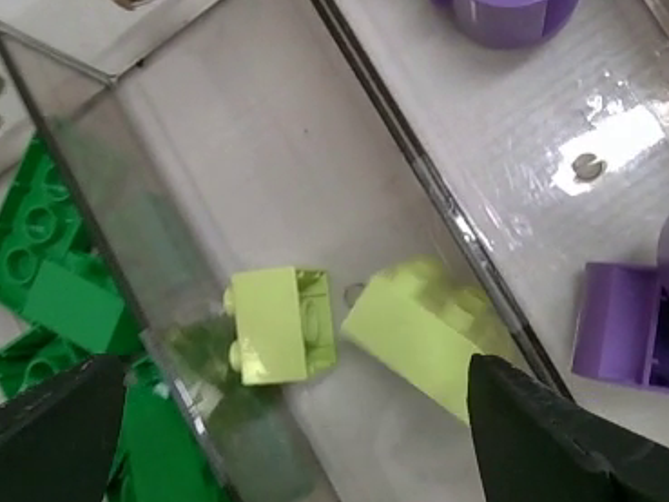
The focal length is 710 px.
Check which of the point at (243, 180) and the point at (622, 401) is farther from the camera. Return JSON.
Answer:
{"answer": "point at (243, 180)"}
How distant is the point at (519, 82) from the point at (296, 151)? Give it in cm. Return JSON.
Answer:
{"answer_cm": 7.1}
Say whether the point at (296, 151) is located less than 15 cm from the camera that shot this. Return JSON.
Answer:
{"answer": false}
